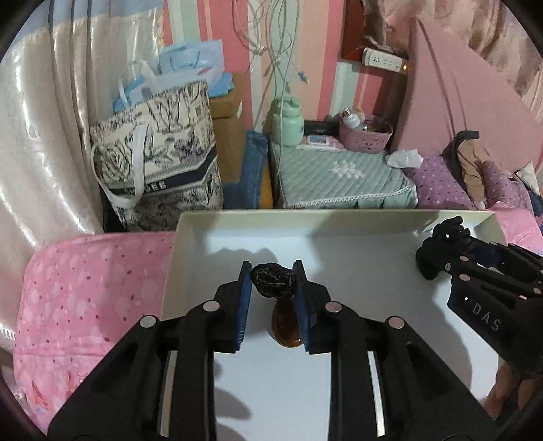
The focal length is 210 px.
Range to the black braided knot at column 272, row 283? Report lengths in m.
Close to 0.11 m.

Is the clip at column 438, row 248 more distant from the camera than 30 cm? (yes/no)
No

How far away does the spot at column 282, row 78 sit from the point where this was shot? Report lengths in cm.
About 59 cm from the camera.

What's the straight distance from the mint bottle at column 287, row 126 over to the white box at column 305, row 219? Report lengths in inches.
About 23 in, straight-line.

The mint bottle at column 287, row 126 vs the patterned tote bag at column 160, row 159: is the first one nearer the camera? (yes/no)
No

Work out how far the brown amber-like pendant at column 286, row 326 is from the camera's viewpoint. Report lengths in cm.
I'd say 11 cm.

